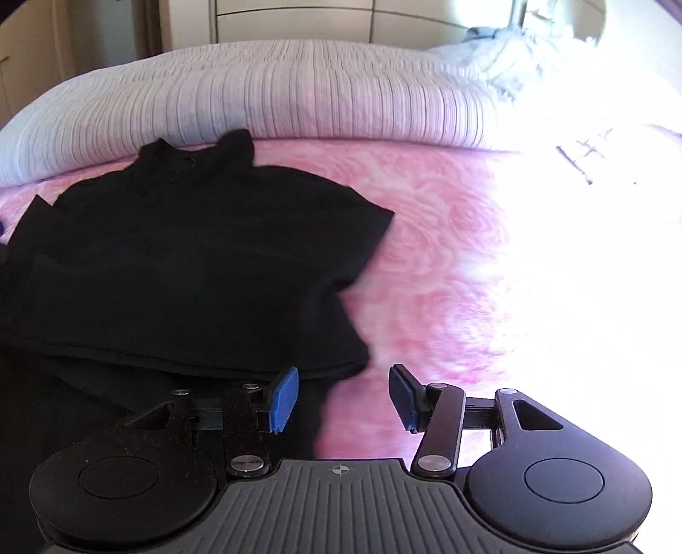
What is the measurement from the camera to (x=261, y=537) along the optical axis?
3.8cm

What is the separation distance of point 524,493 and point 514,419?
2.9 centimetres

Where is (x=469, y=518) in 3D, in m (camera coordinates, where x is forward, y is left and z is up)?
(0.040, -0.023, -0.037)

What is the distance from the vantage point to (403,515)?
43 mm

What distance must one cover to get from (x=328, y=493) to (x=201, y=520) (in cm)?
2.3

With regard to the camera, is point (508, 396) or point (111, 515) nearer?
point (111, 515)

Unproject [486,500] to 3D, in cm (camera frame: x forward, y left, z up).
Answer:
(4.3, -2.7, -3.7)

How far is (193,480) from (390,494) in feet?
0.120

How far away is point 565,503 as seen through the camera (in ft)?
0.120

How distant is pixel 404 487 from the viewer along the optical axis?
5.0cm

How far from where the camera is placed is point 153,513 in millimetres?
38

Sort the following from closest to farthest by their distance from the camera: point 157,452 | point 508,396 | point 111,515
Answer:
point 111,515
point 157,452
point 508,396

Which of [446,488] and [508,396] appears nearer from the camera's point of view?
[446,488]

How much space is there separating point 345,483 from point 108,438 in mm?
55

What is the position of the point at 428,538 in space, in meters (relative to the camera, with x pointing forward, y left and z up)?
(0.037, -0.015, -0.038)

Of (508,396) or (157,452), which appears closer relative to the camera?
(157,452)

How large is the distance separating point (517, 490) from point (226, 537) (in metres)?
0.052

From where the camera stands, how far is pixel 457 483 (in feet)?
0.171

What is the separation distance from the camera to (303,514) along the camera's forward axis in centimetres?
4.4

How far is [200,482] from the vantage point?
0.049 m

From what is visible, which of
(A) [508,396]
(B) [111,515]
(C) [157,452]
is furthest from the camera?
(A) [508,396]

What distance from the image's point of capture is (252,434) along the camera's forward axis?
2.71 inches

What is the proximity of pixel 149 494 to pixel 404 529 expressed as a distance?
4.5cm
